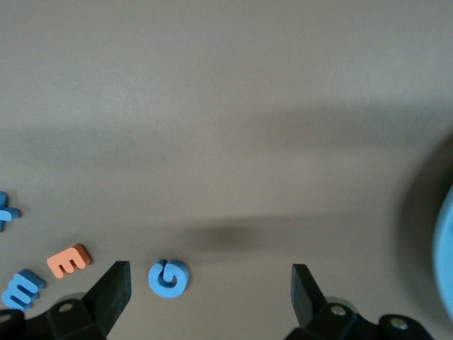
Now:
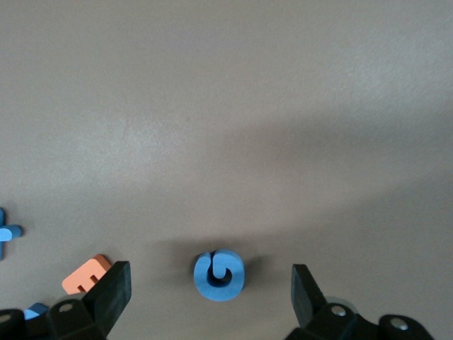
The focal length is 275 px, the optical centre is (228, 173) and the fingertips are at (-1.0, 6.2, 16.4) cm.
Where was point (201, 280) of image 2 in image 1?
[153, 280]
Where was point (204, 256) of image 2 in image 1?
[159, 263]
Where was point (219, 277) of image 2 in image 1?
[167, 281]
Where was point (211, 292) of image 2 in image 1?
[160, 290]
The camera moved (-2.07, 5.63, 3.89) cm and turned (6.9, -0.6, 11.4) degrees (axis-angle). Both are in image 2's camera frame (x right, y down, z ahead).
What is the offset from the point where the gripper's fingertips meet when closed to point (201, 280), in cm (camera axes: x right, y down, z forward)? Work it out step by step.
In image 1: (153, 280)
Lens distortion: small
Without the rotation = (153, 280) rotated by (-6.9, 0.6, -11.4) degrees = (179, 333)
Disparity in y = 333 − 280 = 53 px
Pixels from centre = 333 − 173 = 160 px
Depth = (focal length × move down − pixels from centre × move ahead) / disparity = (275 × 5.63 − 160 × 3.89) / 53 = (1548.25 − 622.4) / 53 = 925.85 / 53 = 17.5 cm
Right of the camera = (x − centre x) × depth / focal length = (201 − 228) × 17.5 / 275 = -1.7 cm
Down from the camera = (y − centre y) × depth / focal length = (280 − 173) × 17.5 / 275 = 6.8 cm
From the fingertips = (right, down, depth) − fingertips = (-1.7, 6.8, 17.5) − (-1.0, 6.2, 16.4) = (-0.7, 0.6, 1.1) cm
Between the fingers? maybe
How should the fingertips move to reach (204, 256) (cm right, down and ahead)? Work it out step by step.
In image 1: (159, 263)
Lens distortion: small
Without the rotation = (159, 263) rotated by (-6.9, 0.6, -11.4) degrees = (182, 313)
Disparity in y = 313 − 256 = 57 px
Pixels from centre = 313 − 173 = 140 px
Depth = (focal length × move down − pixels from centre × move ahead) / disparity = (275 × 5.63 − 140 × 3.89) / 57 = (1548.25 − 544.6) / 57 = 1003.65 / 57 = 17.6 cm
Right of the camera = (x − centre x) × depth / focal length = (204 − 228) × 17.6 / 275 = -1.5 cm
Down from the camera = (y − centre y) × depth / focal length = (256 − 173) × 17.6 / 275 = 5.3 cm
From the fingertips = (right, down, depth) − fingertips = (-1.5, 5.3, 17.6) − (-1.0, 6.2, 16.4) = (-0.5, -0.9, 1.2) cm
Between the fingers? maybe
